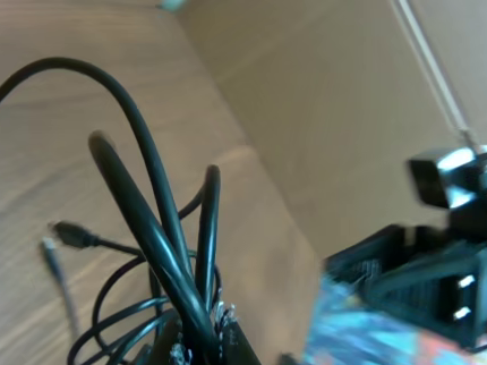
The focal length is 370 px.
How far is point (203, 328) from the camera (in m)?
0.078
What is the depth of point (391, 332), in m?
1.080
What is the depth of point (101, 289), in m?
0.446
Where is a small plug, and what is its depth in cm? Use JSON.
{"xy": [75, 236], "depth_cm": 44.5}
